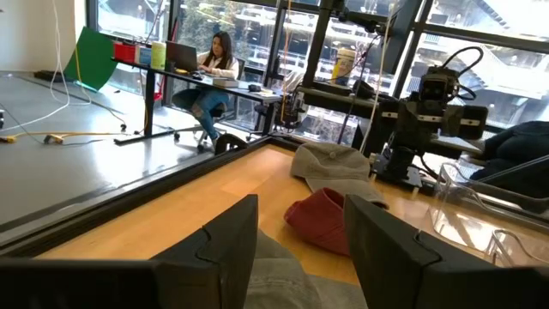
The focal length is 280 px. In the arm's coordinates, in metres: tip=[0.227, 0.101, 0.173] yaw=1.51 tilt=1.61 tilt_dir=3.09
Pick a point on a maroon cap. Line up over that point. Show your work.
Maroon cap: pixel (313, 215)
Where the gripper would land: below the picture
Gap right in the picture ~ 0.070 m
Gap up in the picture ~ 0.243 m
Picture right, in the arm's axes = (cos(yaw), sin(yaw)) = (cos(1.51), sin(1.51)) = (0.061, 0.998)
Picture up, in the arm's axes = (-sin(yaw), cos(yaw)) = (-0.998, 0.061)
Move = gap right * picture right + gap up * picture up = 0.070 * (0.061, 0.998) + 0.243 * (-0.998, 0.061) = (-0.238, 0.085) m
Target = tip + move = (0.227, 0.101) + (-0.238, 0.085) = (-0.011, 0.186) m
Length of the move = sqrt((-0.238)**2 + 0.085**2) = 0.253 m
Lined up before moving (within 0.02 m)? 0.253 >= 0.02, so no
